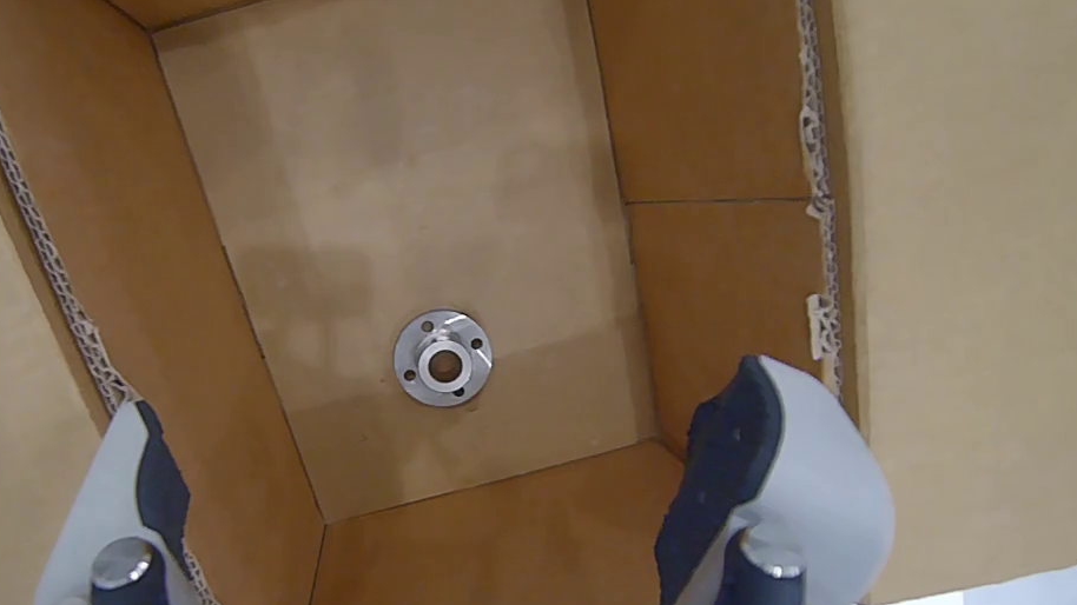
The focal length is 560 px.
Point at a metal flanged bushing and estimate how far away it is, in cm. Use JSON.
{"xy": [443, 353], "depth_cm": 31.9}
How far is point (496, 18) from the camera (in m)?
0.276
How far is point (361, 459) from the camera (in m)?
0.342
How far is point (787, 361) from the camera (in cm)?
20.4
